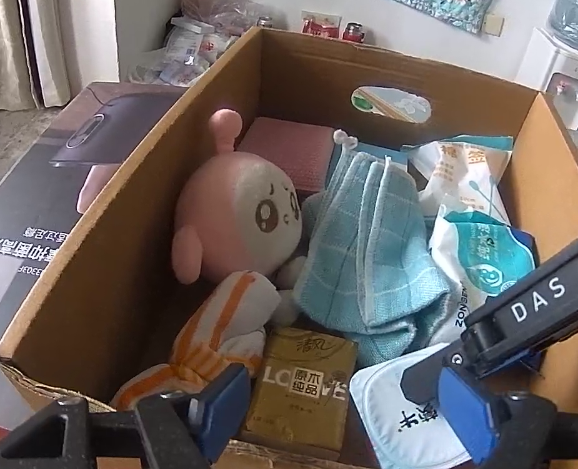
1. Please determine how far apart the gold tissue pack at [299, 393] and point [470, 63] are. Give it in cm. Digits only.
185.7
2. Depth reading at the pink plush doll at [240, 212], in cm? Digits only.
28.0
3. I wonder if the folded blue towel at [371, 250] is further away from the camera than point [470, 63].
No
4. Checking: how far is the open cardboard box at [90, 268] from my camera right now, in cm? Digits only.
20.9
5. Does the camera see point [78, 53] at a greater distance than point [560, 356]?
Yes
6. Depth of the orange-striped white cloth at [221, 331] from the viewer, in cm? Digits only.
25.5
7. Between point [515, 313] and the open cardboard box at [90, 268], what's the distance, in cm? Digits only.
18.3
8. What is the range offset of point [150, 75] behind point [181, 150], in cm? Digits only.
123.6
